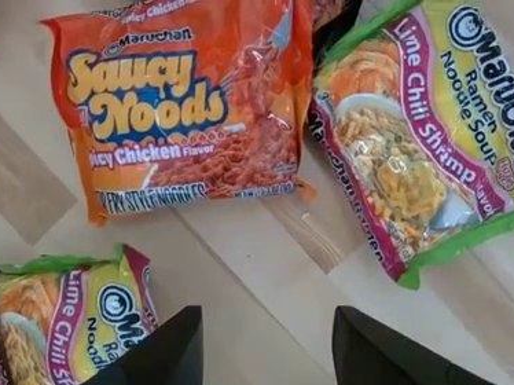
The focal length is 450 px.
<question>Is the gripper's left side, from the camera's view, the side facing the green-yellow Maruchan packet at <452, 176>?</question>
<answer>No.</answer>
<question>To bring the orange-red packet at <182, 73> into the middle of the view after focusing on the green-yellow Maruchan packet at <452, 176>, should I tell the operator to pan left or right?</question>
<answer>Left.</answer>
